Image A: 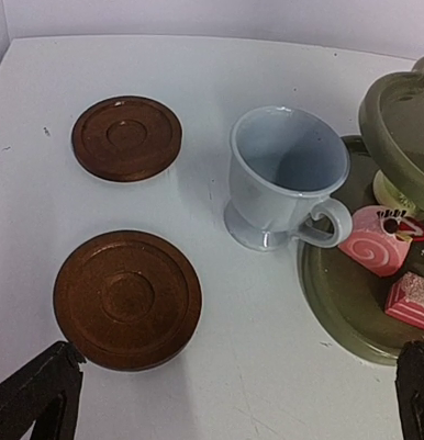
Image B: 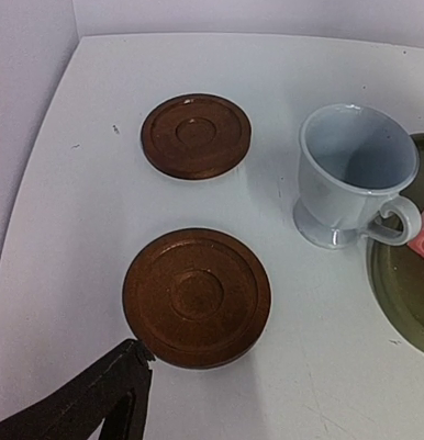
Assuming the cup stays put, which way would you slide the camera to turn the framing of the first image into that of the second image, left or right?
left

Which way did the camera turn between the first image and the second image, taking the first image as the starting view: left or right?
left

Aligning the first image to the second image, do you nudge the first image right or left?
right

